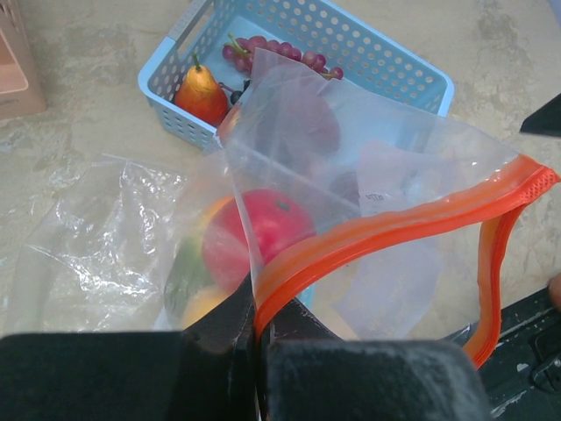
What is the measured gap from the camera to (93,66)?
0.389 meters

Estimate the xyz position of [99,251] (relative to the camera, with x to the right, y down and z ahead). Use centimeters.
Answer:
(-18.5, 3.8, 33.7)

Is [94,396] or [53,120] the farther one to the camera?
[53,120]

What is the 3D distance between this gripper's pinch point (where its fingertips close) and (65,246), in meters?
0.270

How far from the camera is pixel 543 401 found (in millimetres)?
421

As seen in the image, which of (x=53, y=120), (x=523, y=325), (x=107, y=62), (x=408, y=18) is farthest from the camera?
(x=408, y=18)

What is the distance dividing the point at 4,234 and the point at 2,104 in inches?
5.07

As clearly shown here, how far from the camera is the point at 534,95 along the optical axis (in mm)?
546

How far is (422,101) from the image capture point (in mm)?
437

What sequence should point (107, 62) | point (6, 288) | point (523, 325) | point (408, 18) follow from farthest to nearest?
point (408, 18) > point (523, 325) > point (107, 62) > point (6, 288)

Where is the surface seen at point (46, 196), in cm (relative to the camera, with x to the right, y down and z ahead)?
(-24.7, -1.8, 34.9)

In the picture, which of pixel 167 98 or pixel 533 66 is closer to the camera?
pixel 167 98

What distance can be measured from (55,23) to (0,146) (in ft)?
0.519

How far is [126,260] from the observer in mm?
343

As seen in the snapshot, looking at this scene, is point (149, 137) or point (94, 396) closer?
point (94, 396)

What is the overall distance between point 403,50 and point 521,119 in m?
0.274

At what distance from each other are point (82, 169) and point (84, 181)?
19mm

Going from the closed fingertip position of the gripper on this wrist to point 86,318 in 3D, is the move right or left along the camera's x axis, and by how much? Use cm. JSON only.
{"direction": "left", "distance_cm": 18.1}

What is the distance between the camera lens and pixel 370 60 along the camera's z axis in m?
0.421

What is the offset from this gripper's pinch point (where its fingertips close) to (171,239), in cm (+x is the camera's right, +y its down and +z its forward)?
(-11.1, 0.3, 20.9)

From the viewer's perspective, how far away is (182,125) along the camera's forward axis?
1.151 feet

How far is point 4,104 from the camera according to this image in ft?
1.103

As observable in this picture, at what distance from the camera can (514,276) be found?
18.15 inches

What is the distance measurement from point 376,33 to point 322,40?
70 mm

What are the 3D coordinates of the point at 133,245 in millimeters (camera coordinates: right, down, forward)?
(-155, 32, 348)

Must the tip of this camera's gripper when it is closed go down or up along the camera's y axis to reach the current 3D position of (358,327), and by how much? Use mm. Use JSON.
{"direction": "down", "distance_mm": 109}
